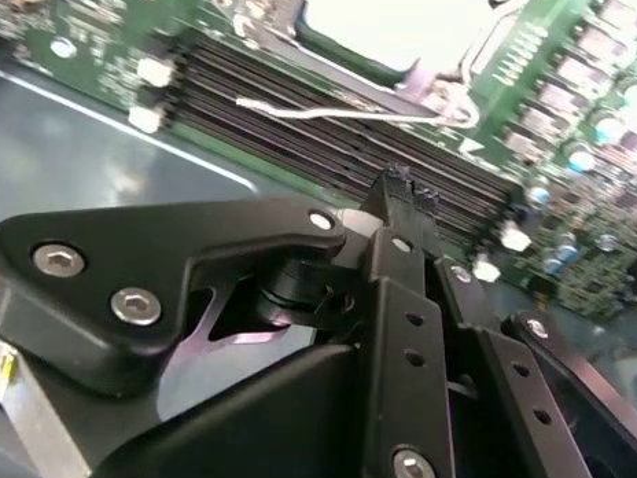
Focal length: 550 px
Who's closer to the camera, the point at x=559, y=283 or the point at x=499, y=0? the point at x=499, y=0
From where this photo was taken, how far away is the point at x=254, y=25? 188 millimeters
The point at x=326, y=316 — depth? 111 millimeters
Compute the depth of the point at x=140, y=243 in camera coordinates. 84 millimeters
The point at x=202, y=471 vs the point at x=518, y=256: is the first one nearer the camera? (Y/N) Y
